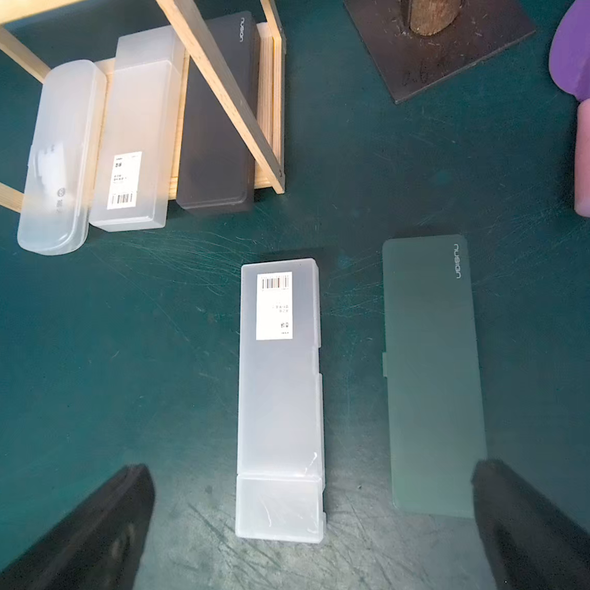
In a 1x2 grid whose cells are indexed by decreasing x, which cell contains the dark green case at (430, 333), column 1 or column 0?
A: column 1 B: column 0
B
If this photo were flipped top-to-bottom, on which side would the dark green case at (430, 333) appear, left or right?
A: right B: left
A
